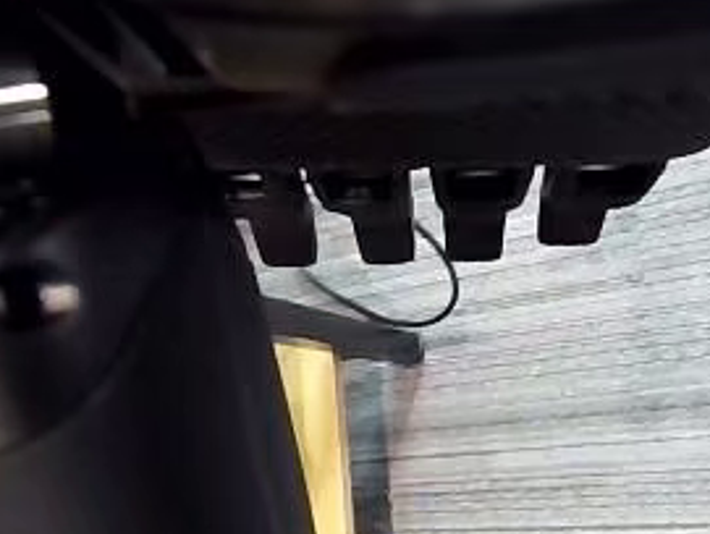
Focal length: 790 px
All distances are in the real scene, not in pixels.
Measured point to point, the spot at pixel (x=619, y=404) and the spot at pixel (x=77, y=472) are 57.6 centimetres apart.
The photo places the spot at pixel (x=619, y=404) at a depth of 57.3 centimetres.
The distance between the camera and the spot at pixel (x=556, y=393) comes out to 59.9 centimetres.
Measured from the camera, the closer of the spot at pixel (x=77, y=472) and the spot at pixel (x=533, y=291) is the spot at pixel (x=77, y=472).
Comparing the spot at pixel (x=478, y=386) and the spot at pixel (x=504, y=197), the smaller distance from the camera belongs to the spot at pixel (x=504, y=197).
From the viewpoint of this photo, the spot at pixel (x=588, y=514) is 56.9 centimetres away.
